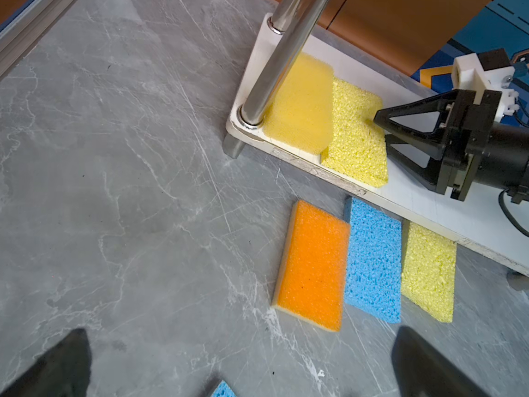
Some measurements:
Q: If the end effector travels 70 millimetres straight along where it's pointed, does it stop short of the orange foam sponge at (308, 295)? Answer yes or no.
A: Yes.
Q: What is the Euclidean distance from the gripper fingertips to the thick yellow sponge at (298, 112) in millimeters?
A: 256 millimetres.
Q: If I wanted my jaws lined up with the orange foam sponge at (308, 295), how far would I slide sideways in millimeters?
A: 69 millimetres right.
